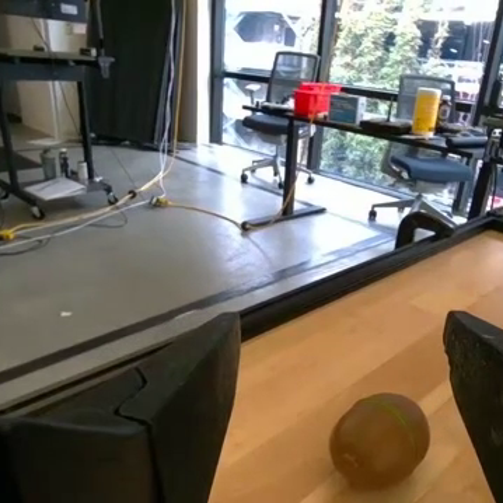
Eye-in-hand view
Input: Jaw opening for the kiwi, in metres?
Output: 0.064 m.
